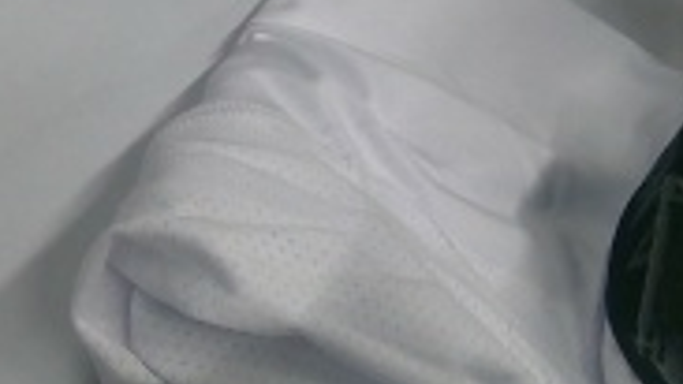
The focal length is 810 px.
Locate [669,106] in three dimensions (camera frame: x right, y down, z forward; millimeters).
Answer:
(116, -31, 304)

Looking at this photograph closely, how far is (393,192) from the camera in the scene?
199 mm

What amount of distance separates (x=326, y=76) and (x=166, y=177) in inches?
2.72

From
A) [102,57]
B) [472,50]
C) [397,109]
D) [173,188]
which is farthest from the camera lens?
[472,50]

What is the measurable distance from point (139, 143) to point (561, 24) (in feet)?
0.59

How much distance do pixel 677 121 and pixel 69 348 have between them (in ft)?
0.76

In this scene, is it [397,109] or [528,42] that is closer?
[397,109]

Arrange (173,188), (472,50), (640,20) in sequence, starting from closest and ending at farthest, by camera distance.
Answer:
(173,188)
(472,50)
(640,20)

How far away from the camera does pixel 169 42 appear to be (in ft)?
0.68

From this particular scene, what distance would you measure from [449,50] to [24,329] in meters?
0.16

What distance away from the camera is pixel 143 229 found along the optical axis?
0.13m

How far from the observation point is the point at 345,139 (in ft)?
0.63

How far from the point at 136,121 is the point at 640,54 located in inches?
8.25

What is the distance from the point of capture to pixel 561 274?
0.22 metres

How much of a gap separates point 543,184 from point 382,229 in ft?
0.32

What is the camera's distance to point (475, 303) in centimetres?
16.4

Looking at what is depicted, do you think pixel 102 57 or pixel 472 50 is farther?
pixel 472 50

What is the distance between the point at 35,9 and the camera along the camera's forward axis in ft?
0.63

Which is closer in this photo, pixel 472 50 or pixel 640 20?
pixel 472 50

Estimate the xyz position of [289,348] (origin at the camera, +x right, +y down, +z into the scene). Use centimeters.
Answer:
(-0.9, 2.7, 13.9)

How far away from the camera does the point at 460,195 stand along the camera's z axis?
22.1 cm

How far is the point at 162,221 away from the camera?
0.427 feet

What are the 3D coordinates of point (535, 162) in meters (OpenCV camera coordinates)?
(0.056, -0.009, 0.248)
